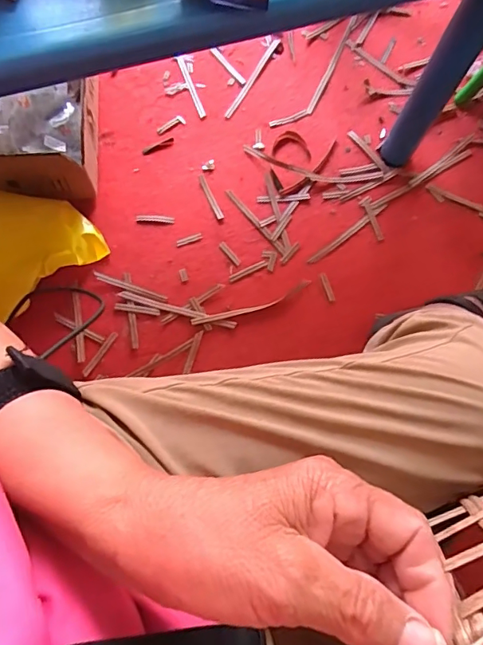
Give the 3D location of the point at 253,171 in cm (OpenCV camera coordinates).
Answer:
(2.3, -28.7, 90.6)

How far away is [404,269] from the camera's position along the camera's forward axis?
0.88 meters

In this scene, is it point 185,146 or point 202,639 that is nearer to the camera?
point 202,639

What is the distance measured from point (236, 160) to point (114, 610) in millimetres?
810

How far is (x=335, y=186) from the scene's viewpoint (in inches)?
35.61

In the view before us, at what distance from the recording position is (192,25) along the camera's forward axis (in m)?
0.41

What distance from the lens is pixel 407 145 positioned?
86.3cm

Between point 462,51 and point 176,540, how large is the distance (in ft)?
2.42

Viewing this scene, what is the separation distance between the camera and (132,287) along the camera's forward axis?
847mm

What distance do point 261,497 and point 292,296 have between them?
0.68 m

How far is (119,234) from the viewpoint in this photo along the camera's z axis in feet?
2.84

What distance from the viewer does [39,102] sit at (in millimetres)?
807

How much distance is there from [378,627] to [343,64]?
3.361 feet

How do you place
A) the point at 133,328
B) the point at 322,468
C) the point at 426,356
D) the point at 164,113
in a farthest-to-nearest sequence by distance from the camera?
the point at 164,113
the point at 133,328
the point at 426,356
the point at 322,468

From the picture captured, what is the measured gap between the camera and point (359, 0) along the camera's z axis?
1.452 feet

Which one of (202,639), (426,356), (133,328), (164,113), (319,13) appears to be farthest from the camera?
(164,113)

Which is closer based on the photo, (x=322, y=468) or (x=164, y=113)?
(x=322, y=468)

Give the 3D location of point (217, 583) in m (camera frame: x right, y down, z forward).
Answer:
(-0.009, 0.094, 0.180)

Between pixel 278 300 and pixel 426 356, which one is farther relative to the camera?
pixel 278 300

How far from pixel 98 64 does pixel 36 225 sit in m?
0.43

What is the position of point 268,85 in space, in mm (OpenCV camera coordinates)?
(55, -472, 941)

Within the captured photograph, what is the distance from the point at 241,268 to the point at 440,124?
498mm

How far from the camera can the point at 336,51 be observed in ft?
3.20
